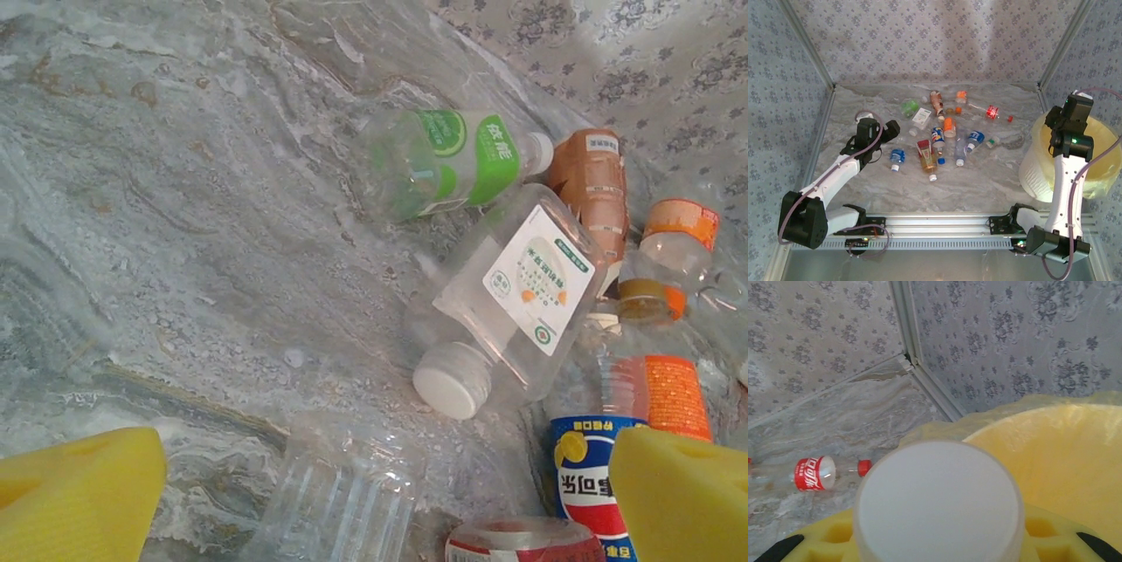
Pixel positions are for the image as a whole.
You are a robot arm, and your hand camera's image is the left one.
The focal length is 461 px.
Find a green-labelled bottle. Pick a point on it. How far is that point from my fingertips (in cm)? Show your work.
Where the fingertips would meet: pixel (385, 454), depth ≈ 9.3 cm
Green-labelled bottle: pixel (450, 164), depth ≈ 26.9 cm
Forward = object depth - fingertip depth = 26.9 - 9.3 = 17.6 cm
Right of the fingertips ≈ 4.0 cm
Down from the fingertips ≈ -10.4 cm
Straight-line distance = √(forward² + right² + down²) = √(17.6² + 4.0² + (-10.4)²) = 20.8 cm
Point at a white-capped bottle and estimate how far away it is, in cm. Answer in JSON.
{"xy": [514, 299], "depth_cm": 26.4}
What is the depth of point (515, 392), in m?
0.250
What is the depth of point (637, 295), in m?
0.355
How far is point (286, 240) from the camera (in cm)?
26.3
